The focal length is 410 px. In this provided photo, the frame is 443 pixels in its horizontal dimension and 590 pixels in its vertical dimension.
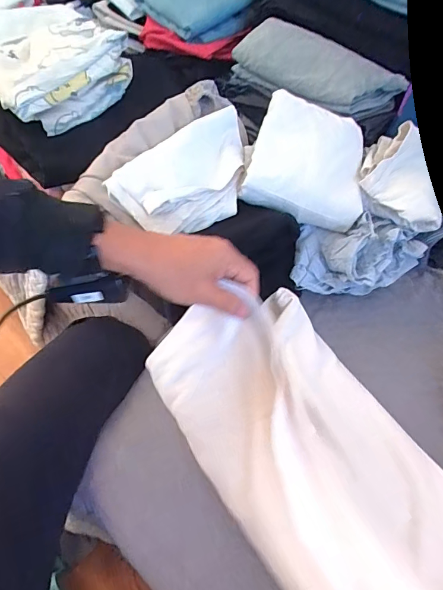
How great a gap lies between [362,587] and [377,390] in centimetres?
26.2

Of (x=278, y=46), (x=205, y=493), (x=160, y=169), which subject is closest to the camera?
(x=205, y=493)

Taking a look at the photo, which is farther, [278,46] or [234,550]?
[278,46]

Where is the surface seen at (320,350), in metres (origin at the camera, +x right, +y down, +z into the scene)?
(0.126, 0.070, 0.517)

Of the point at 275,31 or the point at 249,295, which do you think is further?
the point at 275,31

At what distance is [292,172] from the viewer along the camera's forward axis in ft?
1.76

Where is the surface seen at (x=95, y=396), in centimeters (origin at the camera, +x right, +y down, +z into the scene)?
(-15.6, 12.7, 50.7)

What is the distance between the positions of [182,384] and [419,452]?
0.28 meters

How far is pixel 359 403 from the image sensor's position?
48.9 cm

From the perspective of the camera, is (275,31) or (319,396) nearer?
(319,396)

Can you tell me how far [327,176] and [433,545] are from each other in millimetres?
444

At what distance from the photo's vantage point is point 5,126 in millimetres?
602

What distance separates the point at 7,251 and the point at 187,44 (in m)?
0.62

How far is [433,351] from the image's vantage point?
561 millimetres

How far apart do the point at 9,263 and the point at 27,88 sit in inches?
12.59

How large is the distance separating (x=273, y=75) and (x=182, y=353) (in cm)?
45.4

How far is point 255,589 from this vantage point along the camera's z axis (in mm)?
406

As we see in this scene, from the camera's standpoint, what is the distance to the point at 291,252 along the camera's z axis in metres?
0.58

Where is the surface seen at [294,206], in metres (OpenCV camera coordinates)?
(0.099, -0.121, 0.554)

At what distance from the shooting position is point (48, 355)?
0.52m

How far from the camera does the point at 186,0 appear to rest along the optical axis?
820 mm

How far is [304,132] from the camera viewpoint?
1.797 feet

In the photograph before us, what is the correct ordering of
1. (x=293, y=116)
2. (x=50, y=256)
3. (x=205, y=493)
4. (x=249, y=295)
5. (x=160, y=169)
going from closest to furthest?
(x=50, y=256)
(x=249, y=295)
(x=205, y=493)
(x=160, y=169)
(x=293, y=116)
